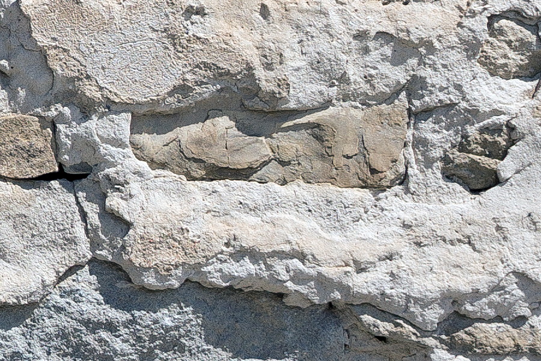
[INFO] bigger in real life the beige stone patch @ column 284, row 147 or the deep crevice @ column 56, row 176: the beige stone patch
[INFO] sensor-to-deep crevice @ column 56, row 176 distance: 1089 millimeters
